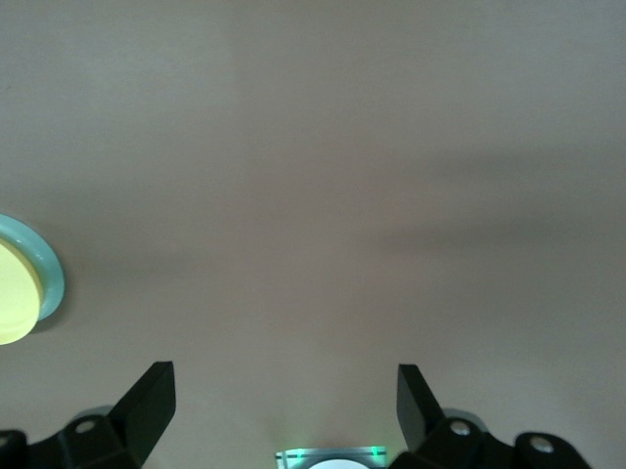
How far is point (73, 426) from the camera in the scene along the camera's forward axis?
0.347 ft

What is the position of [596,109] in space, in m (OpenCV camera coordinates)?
(0.347, -0.156, 0.463)

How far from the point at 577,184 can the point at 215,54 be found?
48.9 cm

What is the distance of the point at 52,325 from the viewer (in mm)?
577

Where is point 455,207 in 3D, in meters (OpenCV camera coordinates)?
(0.188, -0.038, 0.507)

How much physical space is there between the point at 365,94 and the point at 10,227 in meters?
0.51

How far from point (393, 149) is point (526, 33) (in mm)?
198

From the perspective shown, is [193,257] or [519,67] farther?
[193,257]

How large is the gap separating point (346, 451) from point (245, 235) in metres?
0.44

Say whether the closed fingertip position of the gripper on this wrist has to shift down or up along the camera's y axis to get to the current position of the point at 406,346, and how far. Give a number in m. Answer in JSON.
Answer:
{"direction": "down", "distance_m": 0.111}

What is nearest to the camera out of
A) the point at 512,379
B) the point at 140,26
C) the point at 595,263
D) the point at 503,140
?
the point at 140,26

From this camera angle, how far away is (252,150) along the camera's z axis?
0.48 m

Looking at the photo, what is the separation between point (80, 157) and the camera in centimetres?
48.9

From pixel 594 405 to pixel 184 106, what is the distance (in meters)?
0.78

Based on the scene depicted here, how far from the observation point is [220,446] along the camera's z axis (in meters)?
0.66

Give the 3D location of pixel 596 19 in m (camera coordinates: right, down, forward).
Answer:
(0.320, -0.248, 0.429)

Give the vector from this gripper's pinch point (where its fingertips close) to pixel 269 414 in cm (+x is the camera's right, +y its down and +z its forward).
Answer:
(-6.7, 24.2, 47.1)

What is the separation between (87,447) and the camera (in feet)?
0.32

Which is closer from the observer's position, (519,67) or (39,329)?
(519,67)

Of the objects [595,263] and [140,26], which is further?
[595,263]

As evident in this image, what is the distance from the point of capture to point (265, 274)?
21.40 inches

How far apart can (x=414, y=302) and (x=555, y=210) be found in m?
0.23

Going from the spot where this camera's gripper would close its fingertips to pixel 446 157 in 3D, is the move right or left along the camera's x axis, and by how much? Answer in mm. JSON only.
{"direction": "right", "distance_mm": 179}

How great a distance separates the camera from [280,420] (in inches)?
25.16

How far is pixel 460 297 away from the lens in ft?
1.82

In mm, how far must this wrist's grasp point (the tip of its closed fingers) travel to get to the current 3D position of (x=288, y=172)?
358

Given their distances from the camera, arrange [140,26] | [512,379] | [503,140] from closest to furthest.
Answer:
[140,26] → [503,140] → [512,379]
